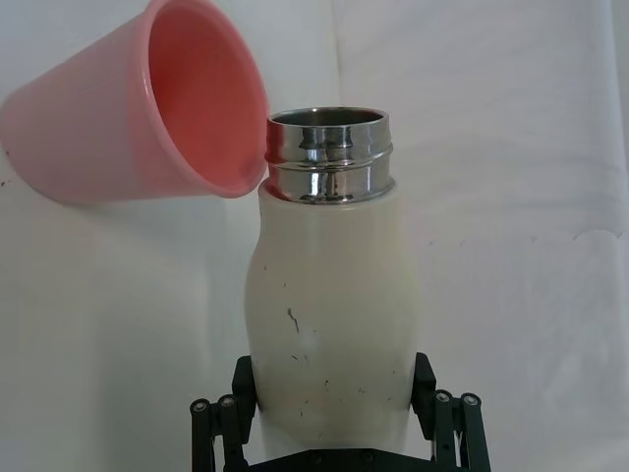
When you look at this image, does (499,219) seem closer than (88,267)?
No

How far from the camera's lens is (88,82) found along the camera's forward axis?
11.5 cm

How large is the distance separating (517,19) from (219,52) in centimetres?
41.0

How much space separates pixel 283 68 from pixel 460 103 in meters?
0.215

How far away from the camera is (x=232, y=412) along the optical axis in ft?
0.470

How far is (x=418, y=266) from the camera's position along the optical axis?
1.579 feet

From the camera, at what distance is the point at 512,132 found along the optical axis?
42.8cm

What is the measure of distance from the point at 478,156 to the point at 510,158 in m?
0.034

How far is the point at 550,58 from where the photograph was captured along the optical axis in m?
0.409

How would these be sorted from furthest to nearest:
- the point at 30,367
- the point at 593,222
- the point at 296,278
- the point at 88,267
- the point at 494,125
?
the point at 494,125
the point at 593,222
the point at 88,267
the point at 30,367
the point at 296,278

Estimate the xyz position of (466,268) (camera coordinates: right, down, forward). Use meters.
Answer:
(0.175, 0.032, 0.456)

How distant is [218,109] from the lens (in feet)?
0.535

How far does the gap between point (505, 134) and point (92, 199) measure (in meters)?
0.421

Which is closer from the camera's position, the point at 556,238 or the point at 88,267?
the point at 88,267

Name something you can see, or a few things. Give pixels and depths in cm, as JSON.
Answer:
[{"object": "thermos", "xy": [329, 316], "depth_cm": 12.1}, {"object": "cup lid", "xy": [147, 103], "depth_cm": 10.5}]

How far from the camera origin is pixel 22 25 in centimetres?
15.5

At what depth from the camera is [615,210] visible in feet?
1.301

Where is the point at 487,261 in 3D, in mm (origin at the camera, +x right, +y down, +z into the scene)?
(196, 22, 445)
